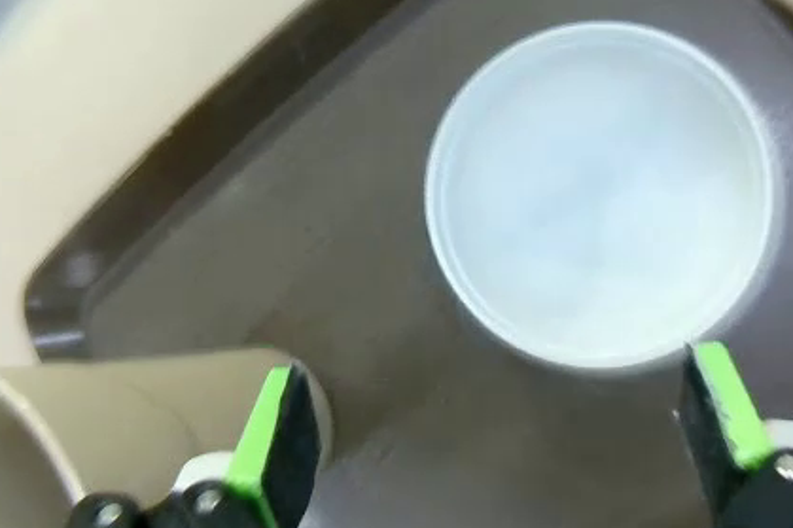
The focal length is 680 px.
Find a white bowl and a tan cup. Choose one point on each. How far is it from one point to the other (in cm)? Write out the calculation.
White bowl: pixel (604, 193), depth ≈ 25.8 cm
Tan cup: pixel (25, 475), depth ≈ 18.3 cm
Offset in the image plane ≈ 22.4 cm
Depth offset = 25.8 - 18.3 = 7.5 cm
Total distance = √(offset in the image plane² + depth offset²) = √(22.4² + 7.5²) = 23.6 cm
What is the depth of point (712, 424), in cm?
11.3
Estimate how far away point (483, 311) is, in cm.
22.2
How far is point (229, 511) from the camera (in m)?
0.090
